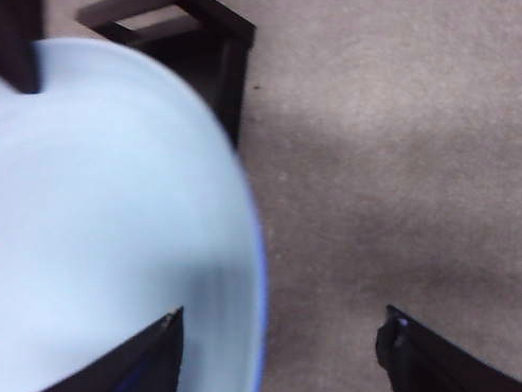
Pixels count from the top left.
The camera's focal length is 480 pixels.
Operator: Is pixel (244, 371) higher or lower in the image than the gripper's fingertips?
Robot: Lower.
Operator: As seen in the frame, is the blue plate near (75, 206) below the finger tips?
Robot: No.
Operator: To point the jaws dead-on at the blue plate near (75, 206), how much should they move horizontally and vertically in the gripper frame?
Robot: 77 mm to the left / 16 mm up.
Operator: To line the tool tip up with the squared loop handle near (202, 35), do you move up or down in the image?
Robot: Up.
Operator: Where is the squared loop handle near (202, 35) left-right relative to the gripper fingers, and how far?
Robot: 61 mm to the left.
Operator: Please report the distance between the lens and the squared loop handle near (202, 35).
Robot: Roughly 364 mm.
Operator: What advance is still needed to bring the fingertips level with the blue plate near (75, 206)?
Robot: Roughly 57 mm.
